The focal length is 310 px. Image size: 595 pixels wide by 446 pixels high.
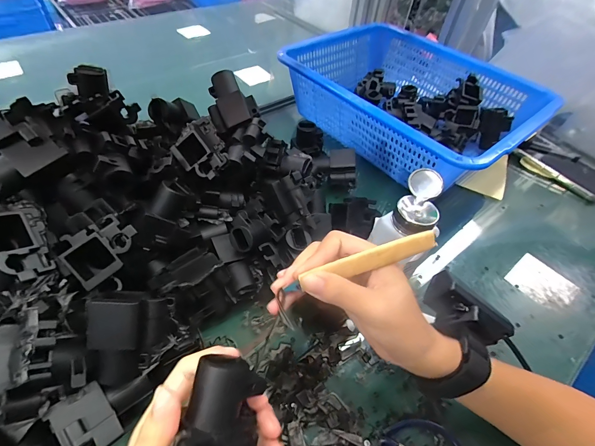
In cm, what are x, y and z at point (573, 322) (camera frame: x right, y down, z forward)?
(32.8, 11.9, 36.5)

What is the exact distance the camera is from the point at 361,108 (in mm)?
450

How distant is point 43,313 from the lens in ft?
0.769

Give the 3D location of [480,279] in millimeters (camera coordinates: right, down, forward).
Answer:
(239, 74, 401)

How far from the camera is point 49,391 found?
0.758 feet

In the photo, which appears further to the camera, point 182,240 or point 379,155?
point 379,155

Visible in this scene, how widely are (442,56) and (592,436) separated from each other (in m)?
0.607

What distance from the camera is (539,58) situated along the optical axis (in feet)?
2.172

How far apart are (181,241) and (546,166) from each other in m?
0.612

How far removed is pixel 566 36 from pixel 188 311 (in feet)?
2.515

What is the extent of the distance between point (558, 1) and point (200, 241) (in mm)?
744

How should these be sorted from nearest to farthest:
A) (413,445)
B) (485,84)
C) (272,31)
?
(413,445) → (485,84) → (272,31)

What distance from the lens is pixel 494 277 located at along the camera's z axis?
0.403 metres

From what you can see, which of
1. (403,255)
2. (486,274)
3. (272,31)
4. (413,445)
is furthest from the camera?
(272,31)

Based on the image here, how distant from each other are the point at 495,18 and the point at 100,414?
0.934m

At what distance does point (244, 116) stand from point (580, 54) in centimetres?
57.0

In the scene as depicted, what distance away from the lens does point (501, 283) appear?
39.5cm

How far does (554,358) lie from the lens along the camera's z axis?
0.341 m

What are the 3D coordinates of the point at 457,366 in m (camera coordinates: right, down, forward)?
(0.117, 0.105, 0.223)

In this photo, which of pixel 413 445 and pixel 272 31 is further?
pixel 272 31

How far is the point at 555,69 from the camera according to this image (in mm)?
615

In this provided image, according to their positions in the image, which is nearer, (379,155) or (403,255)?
(403,255)

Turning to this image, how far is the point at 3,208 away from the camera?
0.236 m
